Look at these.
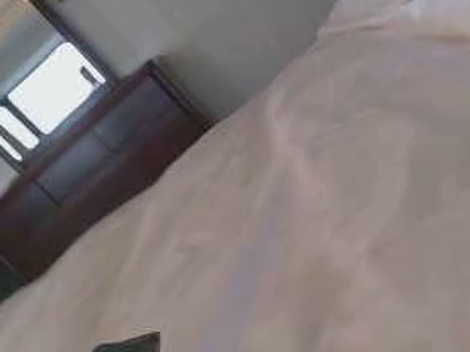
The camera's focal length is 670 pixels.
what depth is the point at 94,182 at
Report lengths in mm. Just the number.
3026
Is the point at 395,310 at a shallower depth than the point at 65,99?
Yes
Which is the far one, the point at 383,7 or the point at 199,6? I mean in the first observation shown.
point at 199,6
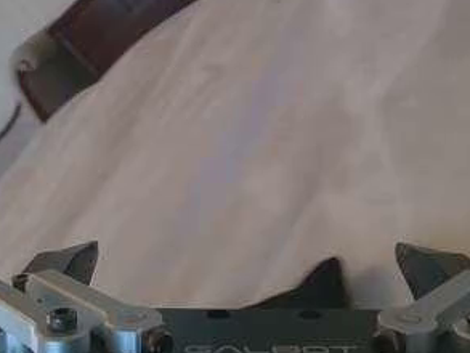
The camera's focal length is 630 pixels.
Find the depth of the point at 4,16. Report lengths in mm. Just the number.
3433
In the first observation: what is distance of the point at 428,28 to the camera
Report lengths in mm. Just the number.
794
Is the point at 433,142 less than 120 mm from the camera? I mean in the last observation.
No
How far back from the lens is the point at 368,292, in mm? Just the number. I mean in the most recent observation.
227
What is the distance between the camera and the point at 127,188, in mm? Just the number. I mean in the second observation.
526
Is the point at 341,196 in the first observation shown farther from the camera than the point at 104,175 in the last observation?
No
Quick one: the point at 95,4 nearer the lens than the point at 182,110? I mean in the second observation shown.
No
